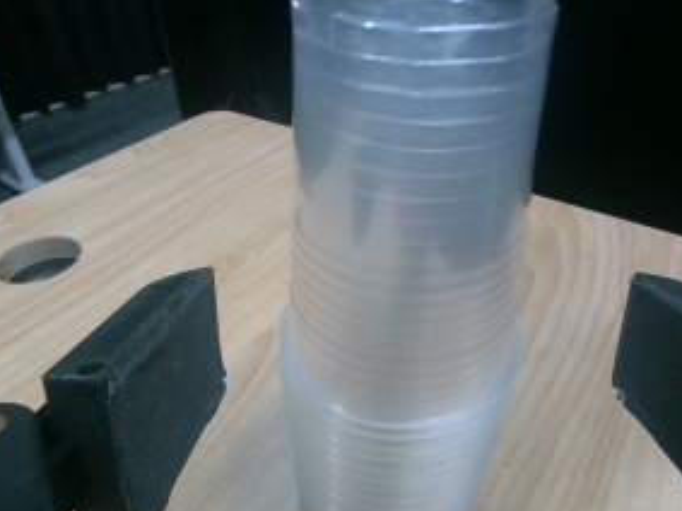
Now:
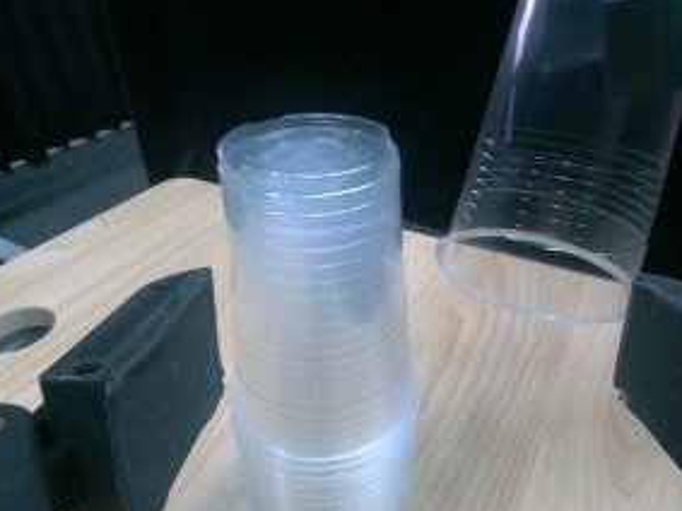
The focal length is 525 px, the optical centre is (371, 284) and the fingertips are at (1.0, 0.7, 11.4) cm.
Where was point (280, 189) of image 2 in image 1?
[381, 49]
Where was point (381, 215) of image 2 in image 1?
[521, 107]
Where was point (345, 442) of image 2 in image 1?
[421, 407]
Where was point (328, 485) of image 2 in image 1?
[394, 458]
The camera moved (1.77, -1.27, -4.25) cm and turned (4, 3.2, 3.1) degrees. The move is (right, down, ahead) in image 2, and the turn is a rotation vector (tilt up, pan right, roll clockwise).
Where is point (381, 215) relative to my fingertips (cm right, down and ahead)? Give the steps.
Match in image 1: (521, 107)
Lens distortion: small
Corrected for the turn = (521, 107) rotated by (-4, -3.2, -3.1) degrees = (479, 142)
Shift in x = 479 − 381 = 98 px
Pixels from centre = 479 − 371 = 108 px
Depth = (focal length × move right − pixels from centre × move ahead) / shift = (525 × 1.77 − 108 × (-4.25)) / 98 = (929.25 − (-459)) / 98 = 1388.25 / 98 = 14.2 cm
Right of the camera = (x − centre x) × depth / focal length = (381 − 371) × 14.2 / 525 = 0.3 cm
Down from the camera = (y − centre y) × depth / focal length = (215 − 284) × 14.2 / 525 = -1.9 cm
Offset = (right, down, depth) − fingertips = (0.3, -1.9, 14.2) − (1.0, 0.7, 11.4) = (-0.7, -2.6, 2.8) cm
Between the fingers? no
